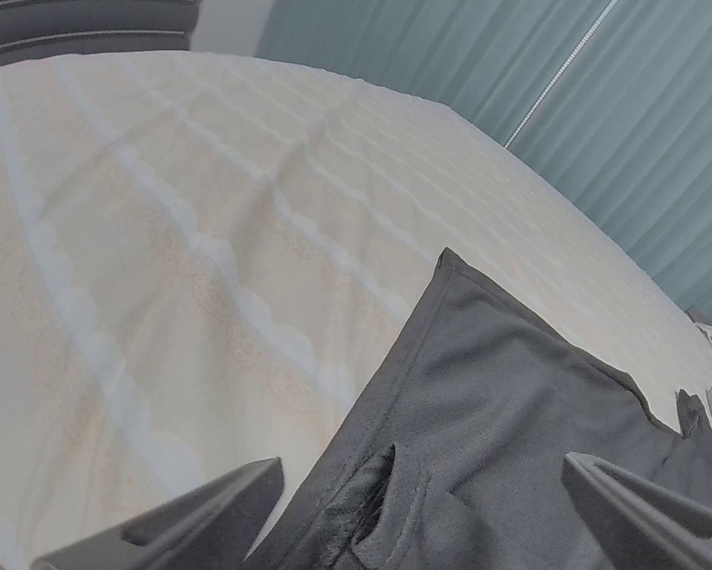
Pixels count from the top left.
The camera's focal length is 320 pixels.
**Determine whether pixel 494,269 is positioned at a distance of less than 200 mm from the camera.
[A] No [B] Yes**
[A] No

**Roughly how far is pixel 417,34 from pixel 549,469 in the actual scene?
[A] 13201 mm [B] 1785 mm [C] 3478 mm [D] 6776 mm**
[B] 1785 mm

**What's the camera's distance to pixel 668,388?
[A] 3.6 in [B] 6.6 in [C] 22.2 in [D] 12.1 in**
[D] 12.1 in

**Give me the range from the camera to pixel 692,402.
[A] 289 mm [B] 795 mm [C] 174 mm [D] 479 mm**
[A] 289 mm

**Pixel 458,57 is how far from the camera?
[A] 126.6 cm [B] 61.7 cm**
[A] 126.6 cm

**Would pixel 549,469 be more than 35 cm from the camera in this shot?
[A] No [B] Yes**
[A] No

